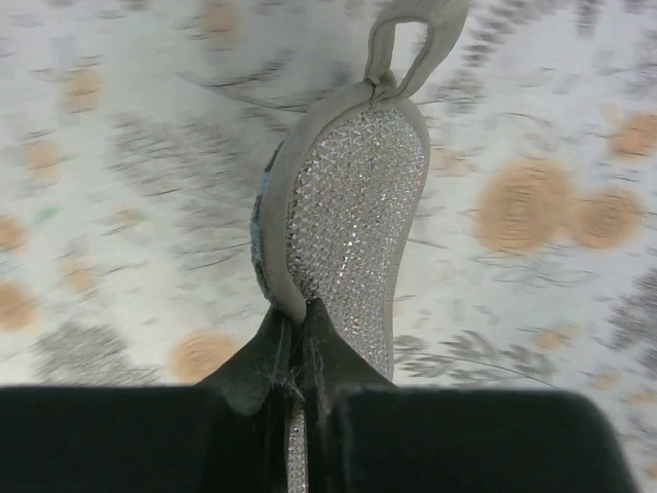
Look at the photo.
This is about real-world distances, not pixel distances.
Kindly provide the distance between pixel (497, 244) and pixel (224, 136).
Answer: ~13.4 cm
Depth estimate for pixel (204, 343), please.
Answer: It's about 22.3 cm away.
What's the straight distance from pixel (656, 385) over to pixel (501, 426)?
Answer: Somewhere around 29.0 cm.
